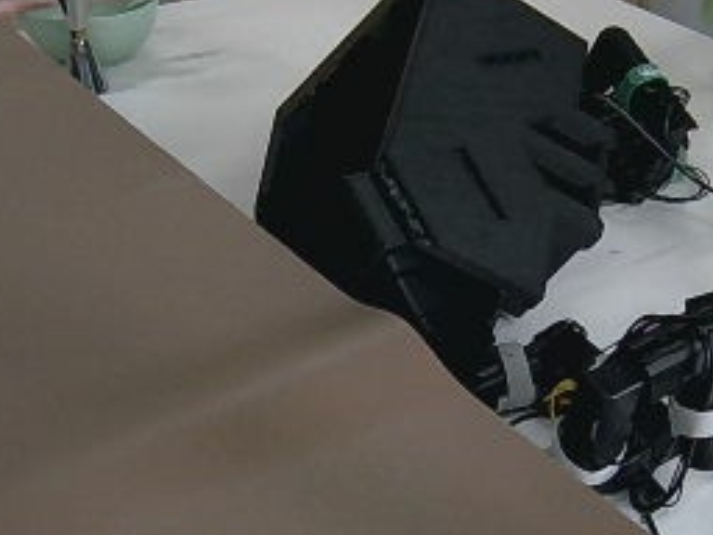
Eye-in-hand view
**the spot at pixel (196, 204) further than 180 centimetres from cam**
No.

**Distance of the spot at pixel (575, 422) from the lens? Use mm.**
The depth is 659 millimetres.

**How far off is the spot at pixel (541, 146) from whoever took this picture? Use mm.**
The spot at pixel (541, 146) sits about 829 millimetres away.

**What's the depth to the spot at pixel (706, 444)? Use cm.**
Looks like 66.7 centimetres.

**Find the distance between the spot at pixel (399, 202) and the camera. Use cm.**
Looks like 75.2 centimetres.

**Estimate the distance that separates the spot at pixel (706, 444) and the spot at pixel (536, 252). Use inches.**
About 6.6 inches, straight-line.

